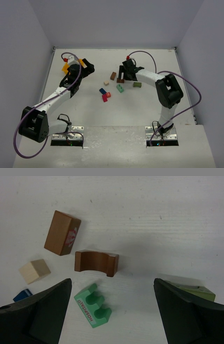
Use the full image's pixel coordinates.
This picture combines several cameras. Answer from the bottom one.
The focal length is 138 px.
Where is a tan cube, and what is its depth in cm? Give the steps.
Pixel: (34, 270)
Opposite edges: (29, 261), (39, 279)
Span in the image = sqrt((39 - 29)^2 + (279 - 261)^2) = 21 px
Real span ≈ 3.2 cm
Distance from the camera = focal length * real span / span in the image = 138 * 3.2 / 21 = 21.0 cm
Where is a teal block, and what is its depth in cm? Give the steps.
Pixel: (92, 309)
Opposite edges: (83, 312), (104, 300)
Span in the image = sqrt((104 - 83)^2 + (312 - 300)^2) = 24 px
Real span ≈ 3.8 cm
Distance from the camera = focal length * real span / span in the image = 138 * 3.8 / 24 = 21.8 cm
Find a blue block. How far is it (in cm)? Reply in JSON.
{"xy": [22, 295], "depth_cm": 25.1}
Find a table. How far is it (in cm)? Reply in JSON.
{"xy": [157, 218], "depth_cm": 19.1}
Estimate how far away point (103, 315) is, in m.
0.21
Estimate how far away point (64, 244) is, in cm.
20.1
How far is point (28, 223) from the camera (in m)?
0.24
